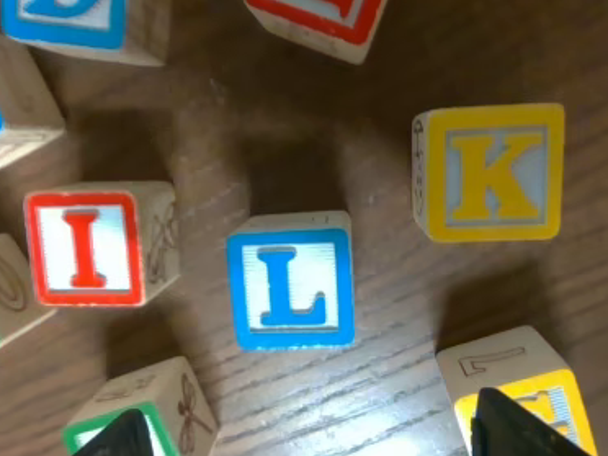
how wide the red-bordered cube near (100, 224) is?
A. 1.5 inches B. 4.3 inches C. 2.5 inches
A. 1.5 inches

